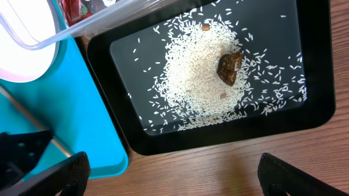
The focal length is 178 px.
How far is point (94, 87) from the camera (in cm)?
29.1
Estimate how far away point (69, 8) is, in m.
0.214
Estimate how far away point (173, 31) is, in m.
0.236
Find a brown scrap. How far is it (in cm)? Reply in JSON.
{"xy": [230, 67], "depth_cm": 21.8}
